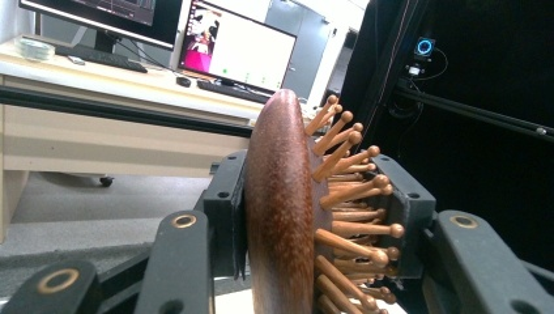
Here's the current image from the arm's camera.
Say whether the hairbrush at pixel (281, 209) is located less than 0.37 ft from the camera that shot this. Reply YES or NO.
YES.
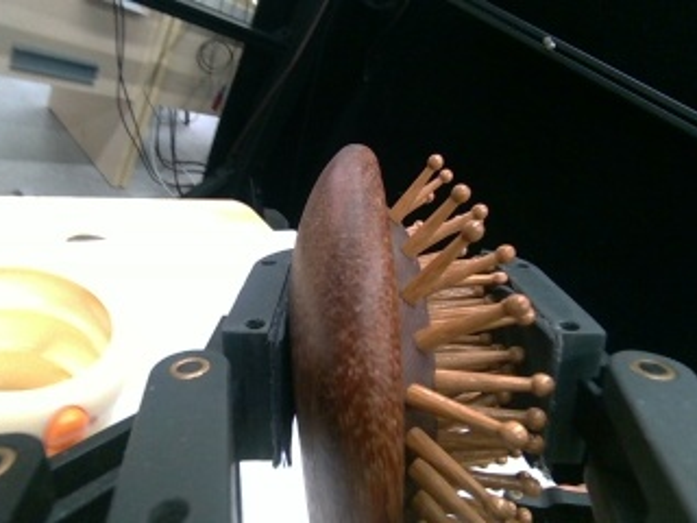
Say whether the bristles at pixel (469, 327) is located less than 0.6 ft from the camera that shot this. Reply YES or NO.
YES.
